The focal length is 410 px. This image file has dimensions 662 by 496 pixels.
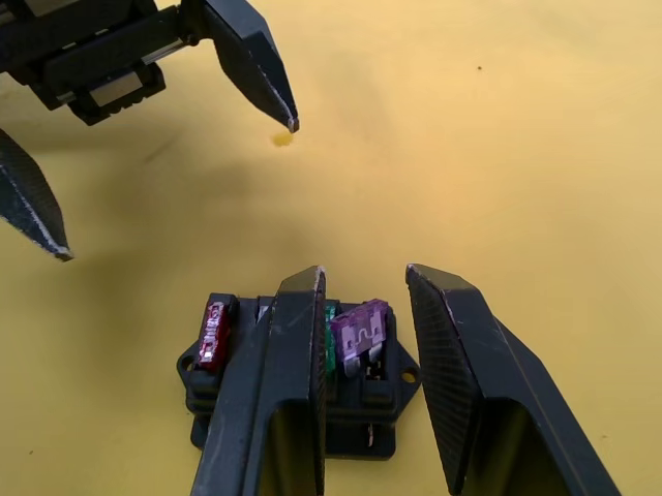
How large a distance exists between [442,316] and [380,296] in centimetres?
7.2

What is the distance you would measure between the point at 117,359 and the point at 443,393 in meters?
0.11

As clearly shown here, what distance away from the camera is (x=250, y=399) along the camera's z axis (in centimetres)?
6.1

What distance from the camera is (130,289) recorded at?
0.15 meters

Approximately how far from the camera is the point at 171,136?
18.9 cm

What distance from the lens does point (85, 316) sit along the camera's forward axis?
5.49 inches

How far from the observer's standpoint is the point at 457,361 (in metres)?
0.07

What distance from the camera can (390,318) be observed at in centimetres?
12.6

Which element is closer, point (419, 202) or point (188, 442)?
point (188, 442)

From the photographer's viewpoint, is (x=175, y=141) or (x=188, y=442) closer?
(x=188, y=442)

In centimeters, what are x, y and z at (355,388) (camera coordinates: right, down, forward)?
(0.6, 4.2, 11.8)

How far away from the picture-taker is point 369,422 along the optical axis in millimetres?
118

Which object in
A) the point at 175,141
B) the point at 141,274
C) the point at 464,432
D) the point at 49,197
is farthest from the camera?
the point at 175,141

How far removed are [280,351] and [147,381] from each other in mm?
85

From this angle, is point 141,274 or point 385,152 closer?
point 141,274

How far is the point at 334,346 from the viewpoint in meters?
0.12

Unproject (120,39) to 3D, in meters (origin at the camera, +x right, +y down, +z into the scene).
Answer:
(-0.074, -0.071, 0.140)

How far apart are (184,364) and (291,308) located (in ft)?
0.23

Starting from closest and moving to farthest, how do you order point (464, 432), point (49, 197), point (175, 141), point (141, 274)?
point (464, 432), point (49, 197), point (141, 274), point (175, 141)

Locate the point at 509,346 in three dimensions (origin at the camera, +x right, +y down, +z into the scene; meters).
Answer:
(0.029, 0.017, 0.068)

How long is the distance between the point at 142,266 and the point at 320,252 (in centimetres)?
6.6

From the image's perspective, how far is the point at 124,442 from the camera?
119mm

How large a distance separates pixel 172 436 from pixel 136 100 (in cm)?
12.2
